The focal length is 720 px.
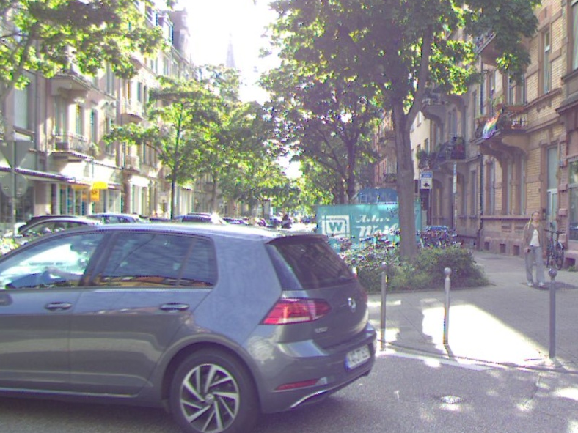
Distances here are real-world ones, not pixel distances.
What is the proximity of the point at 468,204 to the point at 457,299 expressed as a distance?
21.4 metres

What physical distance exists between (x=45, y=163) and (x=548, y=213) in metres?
24.6

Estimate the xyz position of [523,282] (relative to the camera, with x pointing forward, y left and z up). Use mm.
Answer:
(14528, -4887, -1324)

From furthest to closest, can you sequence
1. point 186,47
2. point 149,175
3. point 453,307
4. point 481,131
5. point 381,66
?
1. point 186,47
2. point 149,175
3. point 481,131
4. point 381,66
5. point 453,307

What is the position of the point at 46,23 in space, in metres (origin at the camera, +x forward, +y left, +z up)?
(16.37, 5.06, 3.95)

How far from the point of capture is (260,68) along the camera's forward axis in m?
39.4

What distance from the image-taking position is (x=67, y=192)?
130ft

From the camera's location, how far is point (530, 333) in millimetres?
8903

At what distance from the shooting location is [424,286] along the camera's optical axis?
48.9ft

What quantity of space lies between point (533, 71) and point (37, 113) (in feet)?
75.9

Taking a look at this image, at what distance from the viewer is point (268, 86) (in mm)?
42671

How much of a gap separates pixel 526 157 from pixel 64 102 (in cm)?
2490

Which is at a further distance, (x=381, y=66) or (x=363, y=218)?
(x=363, y=218)

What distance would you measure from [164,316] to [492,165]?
2515 cm

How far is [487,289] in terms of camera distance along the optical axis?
1387cm

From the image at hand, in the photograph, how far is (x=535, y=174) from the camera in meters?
22.4

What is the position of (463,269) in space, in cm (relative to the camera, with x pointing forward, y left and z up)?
(1640, -406, -119)

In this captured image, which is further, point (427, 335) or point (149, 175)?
point (149, 175)

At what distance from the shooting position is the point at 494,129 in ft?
81.1

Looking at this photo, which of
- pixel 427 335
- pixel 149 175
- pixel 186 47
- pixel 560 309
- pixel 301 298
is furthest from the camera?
pixel 186 47

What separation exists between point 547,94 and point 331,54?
8430 millimetres

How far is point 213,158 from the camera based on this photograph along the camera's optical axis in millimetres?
50815
